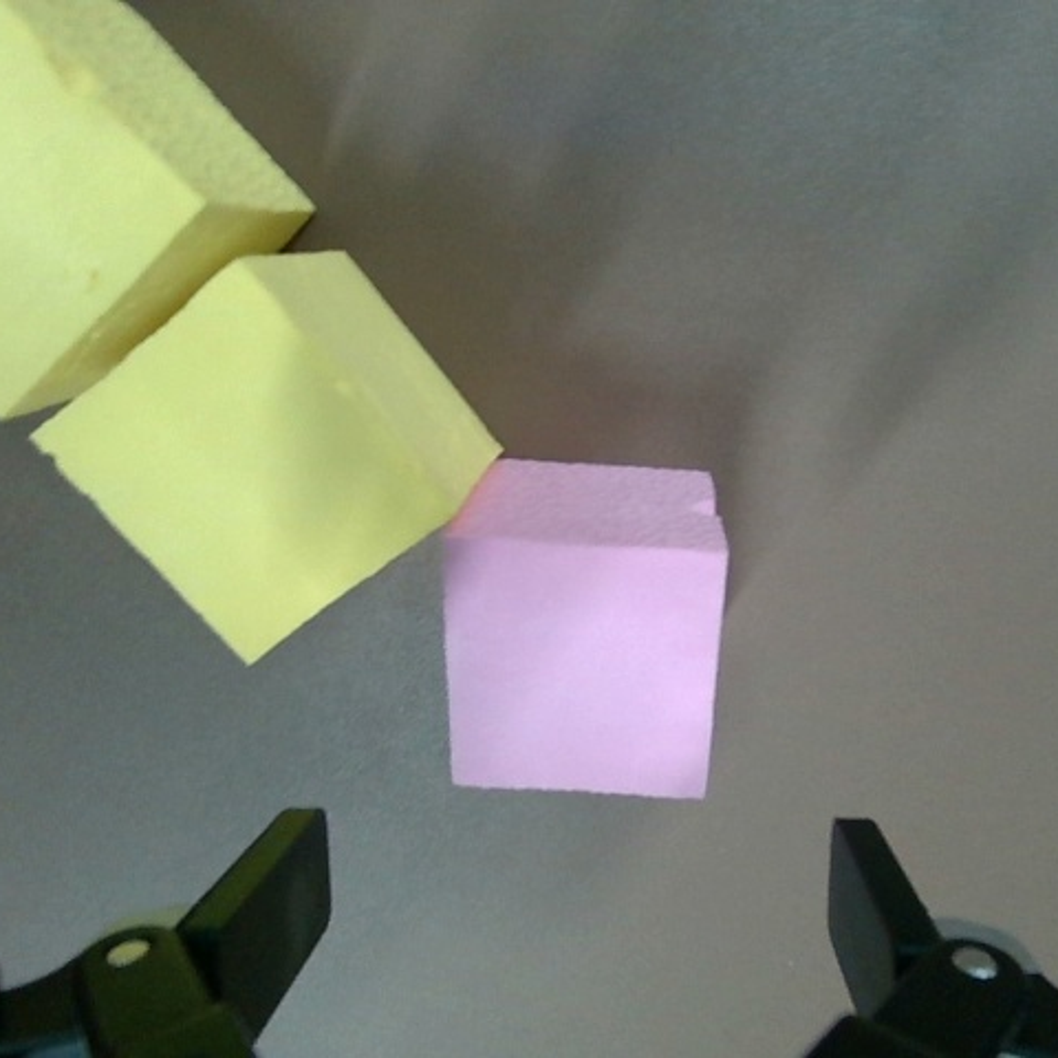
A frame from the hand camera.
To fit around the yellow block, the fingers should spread 3.1 inches.
